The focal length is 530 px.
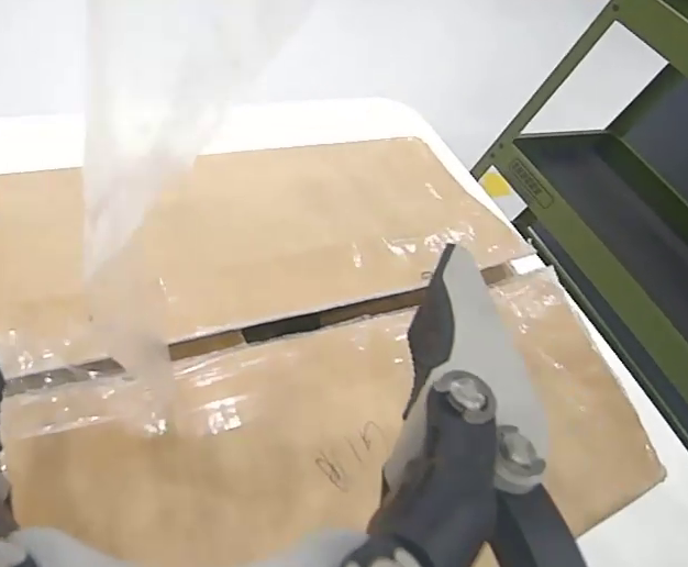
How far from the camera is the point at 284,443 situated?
0.22 meters

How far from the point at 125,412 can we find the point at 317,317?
10.8cm

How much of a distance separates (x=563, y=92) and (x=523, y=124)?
1839mm

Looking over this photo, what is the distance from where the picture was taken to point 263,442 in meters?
0.22

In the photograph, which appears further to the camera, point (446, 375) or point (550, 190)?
point (550, 190)

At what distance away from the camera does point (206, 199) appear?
0.28 m

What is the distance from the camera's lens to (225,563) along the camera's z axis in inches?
7.42

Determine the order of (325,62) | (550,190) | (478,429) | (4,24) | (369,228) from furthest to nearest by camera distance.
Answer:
(325,62) > (4,24) > (550,190) > (369,228) > (478,429)

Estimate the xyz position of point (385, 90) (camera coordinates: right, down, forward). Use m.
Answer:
(0.161, -0.732, 2.050)

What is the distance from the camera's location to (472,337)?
0.11m

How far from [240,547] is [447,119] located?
2085 millimetres

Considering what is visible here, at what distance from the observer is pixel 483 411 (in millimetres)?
93

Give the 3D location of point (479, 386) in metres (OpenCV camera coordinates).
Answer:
(0.022, 0.017, 0.098)

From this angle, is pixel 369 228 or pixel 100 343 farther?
pixel 369 228

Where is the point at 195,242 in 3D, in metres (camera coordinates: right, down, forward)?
(-0.074, -0.020, 0.260)

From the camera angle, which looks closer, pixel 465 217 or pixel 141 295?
pixel 141 295

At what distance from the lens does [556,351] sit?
1.023 feet

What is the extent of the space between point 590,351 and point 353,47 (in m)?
2.10

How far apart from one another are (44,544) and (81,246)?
0.20m

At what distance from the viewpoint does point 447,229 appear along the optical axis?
33.7cm

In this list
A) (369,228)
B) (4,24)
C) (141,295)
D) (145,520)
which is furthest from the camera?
(4,24)

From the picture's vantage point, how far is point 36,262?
8.44 inches

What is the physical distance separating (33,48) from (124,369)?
1638 mm
